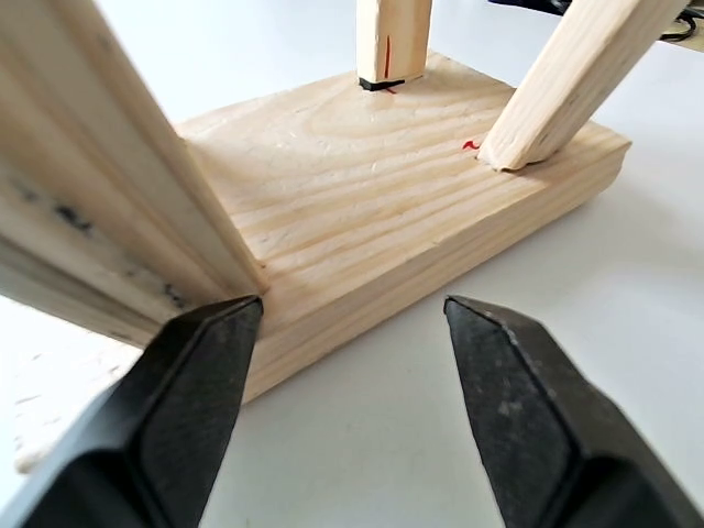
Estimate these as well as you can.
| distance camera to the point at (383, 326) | 13 cm. |
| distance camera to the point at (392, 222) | 12 cm. |
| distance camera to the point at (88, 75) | 5 cm. |
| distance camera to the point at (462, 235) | 12 cm. |
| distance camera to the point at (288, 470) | 10 cm. |
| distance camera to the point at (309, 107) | 18 cm. |
